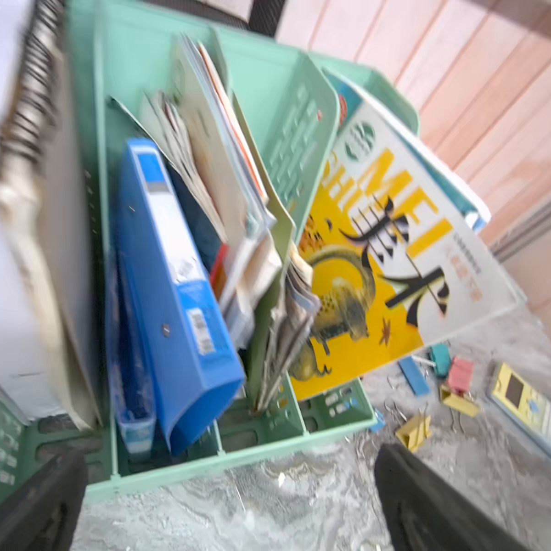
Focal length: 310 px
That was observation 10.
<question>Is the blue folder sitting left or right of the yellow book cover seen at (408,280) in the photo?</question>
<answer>left</answer>
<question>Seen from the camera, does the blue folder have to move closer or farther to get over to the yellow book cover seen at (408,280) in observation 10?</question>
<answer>farther</answer>
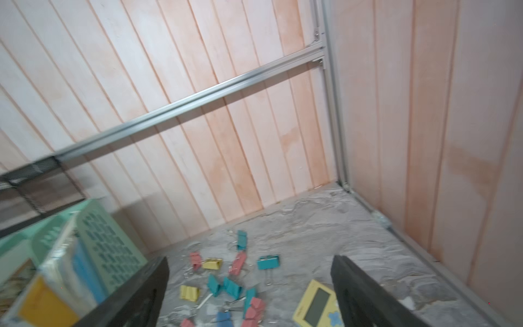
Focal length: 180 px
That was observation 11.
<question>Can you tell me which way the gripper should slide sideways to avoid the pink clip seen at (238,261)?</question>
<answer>right</answer>
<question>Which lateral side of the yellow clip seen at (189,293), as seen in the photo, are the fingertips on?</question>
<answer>right</answer>
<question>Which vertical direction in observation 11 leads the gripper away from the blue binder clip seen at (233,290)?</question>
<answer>up</answer>
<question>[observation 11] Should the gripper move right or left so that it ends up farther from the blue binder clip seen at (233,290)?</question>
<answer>right</answer>
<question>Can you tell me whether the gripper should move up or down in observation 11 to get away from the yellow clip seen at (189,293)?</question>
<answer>up</answer>
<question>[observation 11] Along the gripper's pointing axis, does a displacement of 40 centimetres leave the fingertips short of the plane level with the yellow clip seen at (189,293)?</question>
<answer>no</answer>
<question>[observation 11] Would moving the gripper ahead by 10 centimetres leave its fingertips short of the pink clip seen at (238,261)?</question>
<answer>yes</answer>
